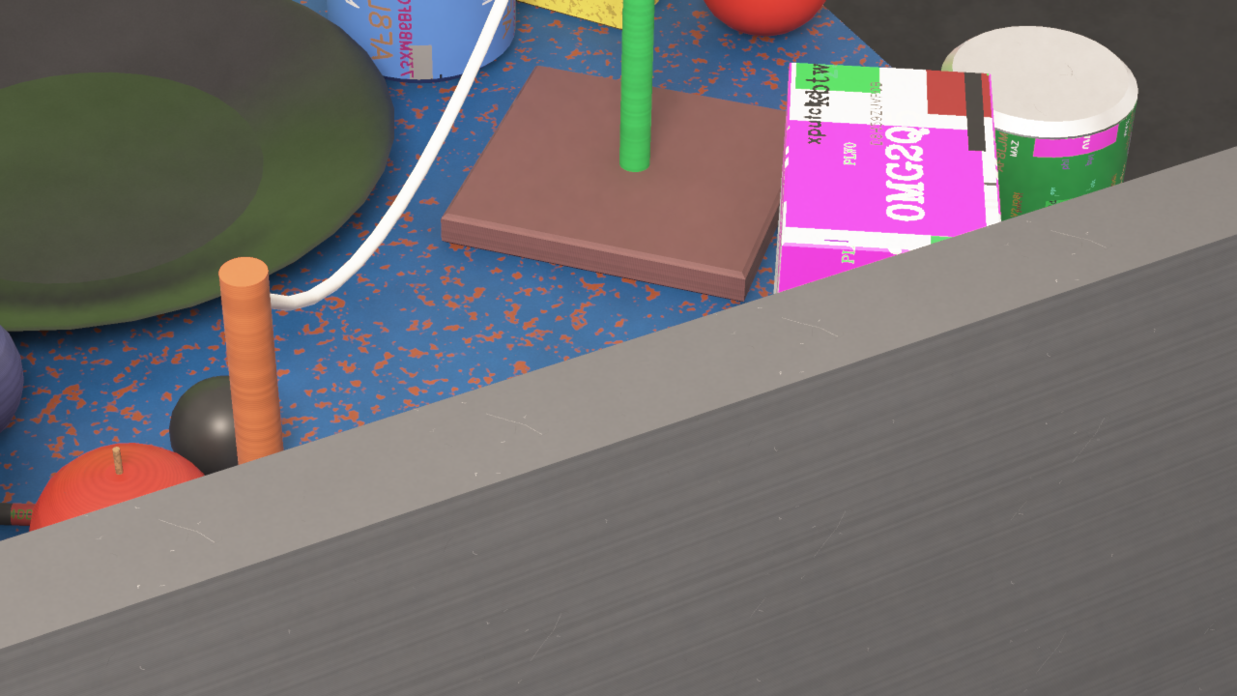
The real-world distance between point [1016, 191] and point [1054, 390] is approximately 54.8 cm.
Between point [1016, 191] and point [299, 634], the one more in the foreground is point [299, 634].
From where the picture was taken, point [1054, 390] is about 41.5 cm away.
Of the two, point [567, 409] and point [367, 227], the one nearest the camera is point [567, 409].
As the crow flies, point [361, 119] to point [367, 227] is 5.4 cm.
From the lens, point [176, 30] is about 115.7 cm away.
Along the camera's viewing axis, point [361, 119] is 109.1 cm out.
